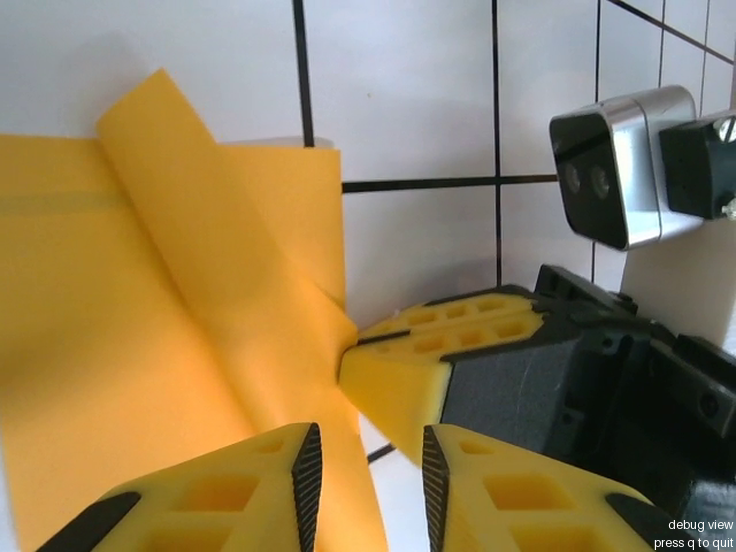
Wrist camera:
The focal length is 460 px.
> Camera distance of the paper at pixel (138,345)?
Depth: 4.5 inches.
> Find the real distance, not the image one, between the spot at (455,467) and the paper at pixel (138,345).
Roughly 3.3 inches.
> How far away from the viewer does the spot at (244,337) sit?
5.0 inches or so.
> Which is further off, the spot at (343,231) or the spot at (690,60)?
Looks like the spot at (690,60).
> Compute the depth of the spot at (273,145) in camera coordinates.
Maybe 5.2 inches.
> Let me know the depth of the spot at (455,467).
Estimated at 2.8 inches.
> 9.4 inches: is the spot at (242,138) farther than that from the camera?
no
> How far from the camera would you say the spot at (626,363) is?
5.0 inches from the camera.
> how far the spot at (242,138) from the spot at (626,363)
approx 4.9 inches
